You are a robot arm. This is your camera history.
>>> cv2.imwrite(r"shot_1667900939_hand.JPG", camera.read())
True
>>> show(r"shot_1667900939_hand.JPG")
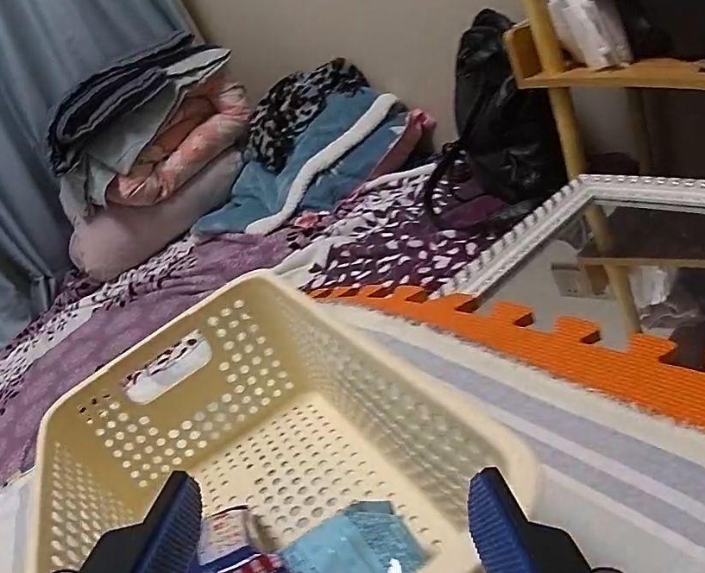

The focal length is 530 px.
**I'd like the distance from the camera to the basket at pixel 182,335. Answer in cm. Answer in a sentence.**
The basket at pixel 182,335 lies at roughly 36.0 cm from the camera.

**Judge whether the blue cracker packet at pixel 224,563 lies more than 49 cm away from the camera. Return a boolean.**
False

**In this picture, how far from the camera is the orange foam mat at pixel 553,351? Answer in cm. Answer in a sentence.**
The distance between the lens and the orange foam mat at pixel 553,351 is 33.4 cm.

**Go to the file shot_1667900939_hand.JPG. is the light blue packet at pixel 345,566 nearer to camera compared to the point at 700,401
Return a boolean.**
True

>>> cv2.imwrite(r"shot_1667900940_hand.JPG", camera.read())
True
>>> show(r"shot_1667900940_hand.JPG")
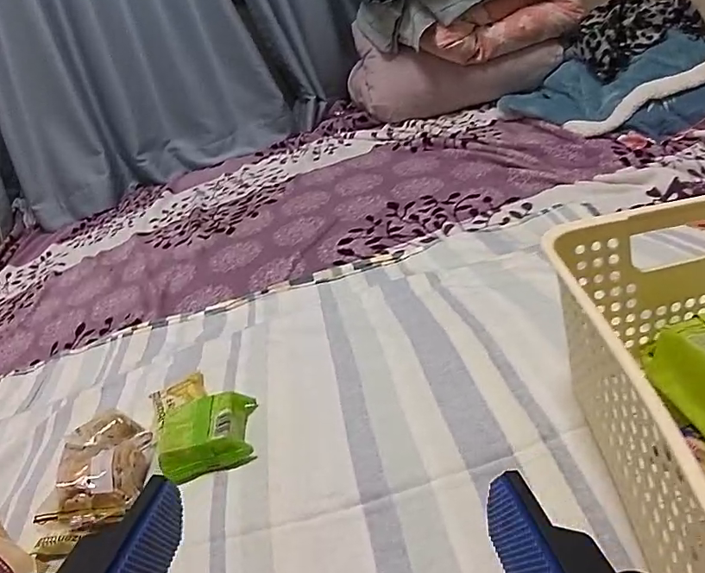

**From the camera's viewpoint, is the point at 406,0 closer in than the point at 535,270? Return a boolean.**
False

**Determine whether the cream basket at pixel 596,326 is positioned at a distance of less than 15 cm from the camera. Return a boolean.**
False

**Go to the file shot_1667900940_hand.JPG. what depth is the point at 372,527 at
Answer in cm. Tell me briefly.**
The point at 372,527 sits 27.4 cm from the camera.

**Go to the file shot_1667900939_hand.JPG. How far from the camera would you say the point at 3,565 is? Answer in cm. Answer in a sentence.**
In camera coordinates, the point at 3,565 has a depth of 36.8 cm.

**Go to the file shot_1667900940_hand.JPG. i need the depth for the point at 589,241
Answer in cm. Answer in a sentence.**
The distance from the camera to the point at 589,241 is 29.2 cm.

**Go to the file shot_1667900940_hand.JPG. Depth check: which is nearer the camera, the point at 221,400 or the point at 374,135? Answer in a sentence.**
Of the point at 221,400 and the point at 374,135, the lower depth value goes to the point at 221,400.

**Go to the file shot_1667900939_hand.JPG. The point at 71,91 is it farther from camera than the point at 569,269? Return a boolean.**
True

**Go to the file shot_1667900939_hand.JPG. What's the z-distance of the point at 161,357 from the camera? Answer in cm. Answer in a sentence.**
The camera sees the point at 161,357 at a depth of 35.7 cm.

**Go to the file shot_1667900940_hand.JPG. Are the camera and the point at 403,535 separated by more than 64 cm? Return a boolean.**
False

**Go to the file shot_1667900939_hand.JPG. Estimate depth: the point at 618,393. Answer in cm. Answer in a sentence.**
The point at 618,393 appears at a camera distance of 27.8 cm.

